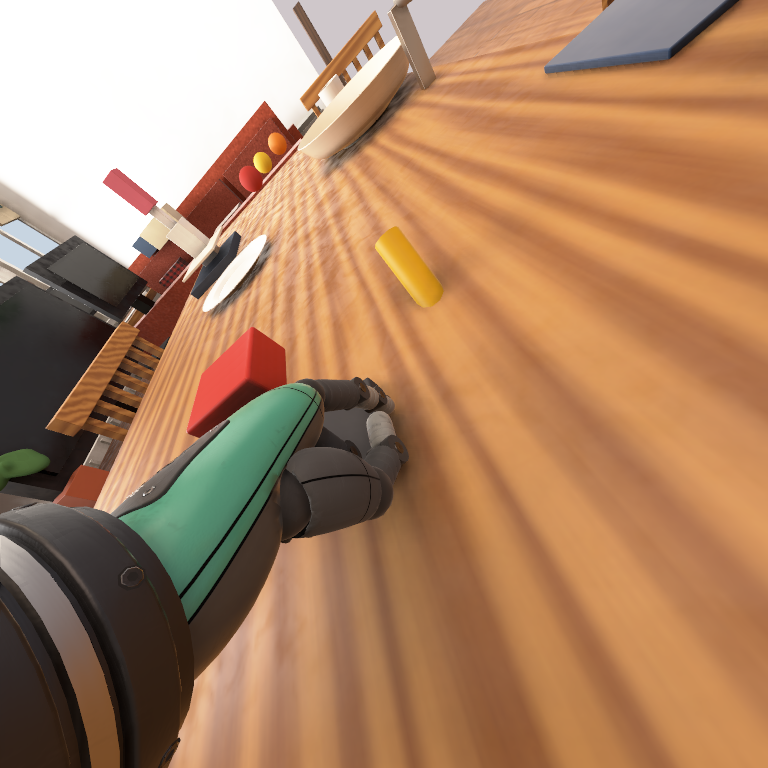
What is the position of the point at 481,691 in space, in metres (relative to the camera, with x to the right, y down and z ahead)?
(0.041, 0.129, 0.127)

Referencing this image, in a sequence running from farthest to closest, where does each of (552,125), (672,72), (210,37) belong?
(210,37), (552,125), (672,72)

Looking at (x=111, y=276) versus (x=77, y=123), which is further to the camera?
(x=77, y=123)

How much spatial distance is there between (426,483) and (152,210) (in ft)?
4.227

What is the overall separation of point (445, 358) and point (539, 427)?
0.087m

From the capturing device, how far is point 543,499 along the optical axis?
5.81 inches

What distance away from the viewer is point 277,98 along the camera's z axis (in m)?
3.581

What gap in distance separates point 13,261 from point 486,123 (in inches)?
205.07

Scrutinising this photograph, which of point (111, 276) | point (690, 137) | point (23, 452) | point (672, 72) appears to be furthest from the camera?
point (111, 276)

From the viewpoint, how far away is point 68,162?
3484 millimetres

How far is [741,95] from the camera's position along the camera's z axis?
0.628ft

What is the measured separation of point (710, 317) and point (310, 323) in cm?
36.8

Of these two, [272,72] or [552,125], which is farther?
[272,72]

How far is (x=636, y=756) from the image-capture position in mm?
98

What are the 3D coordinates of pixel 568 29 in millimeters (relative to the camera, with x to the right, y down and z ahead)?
(1246, -2395, 2040)

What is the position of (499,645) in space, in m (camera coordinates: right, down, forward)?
(0.050, 0.113, 0.131)

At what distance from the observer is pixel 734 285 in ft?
0.473

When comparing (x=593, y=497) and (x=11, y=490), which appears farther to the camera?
(x=11, y=490)

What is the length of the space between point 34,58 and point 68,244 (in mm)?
2387

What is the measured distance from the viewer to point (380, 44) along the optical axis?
4.082 feet

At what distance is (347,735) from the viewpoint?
0.485ft

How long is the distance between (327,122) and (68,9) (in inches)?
171.94

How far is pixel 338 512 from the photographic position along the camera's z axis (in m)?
0.099
